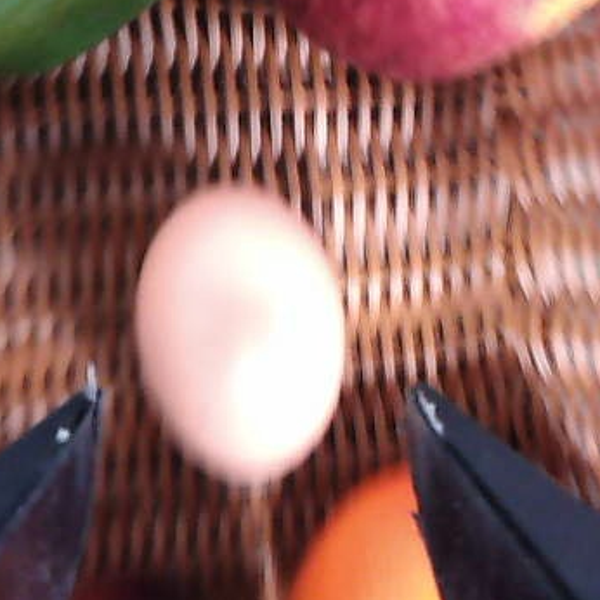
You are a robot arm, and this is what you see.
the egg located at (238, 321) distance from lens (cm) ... 15.3
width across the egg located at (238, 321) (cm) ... 4.4
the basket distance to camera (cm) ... 18.6
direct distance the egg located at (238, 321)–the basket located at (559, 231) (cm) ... 8.3
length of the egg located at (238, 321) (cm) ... 6.2
